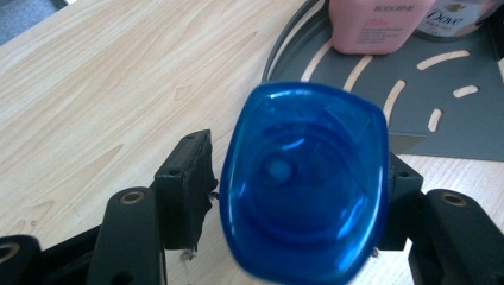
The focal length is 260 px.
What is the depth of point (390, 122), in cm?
23.0
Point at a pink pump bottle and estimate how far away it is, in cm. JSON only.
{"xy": [375, 24], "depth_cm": 21.2}
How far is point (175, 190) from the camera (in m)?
0.076
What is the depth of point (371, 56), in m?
0.257
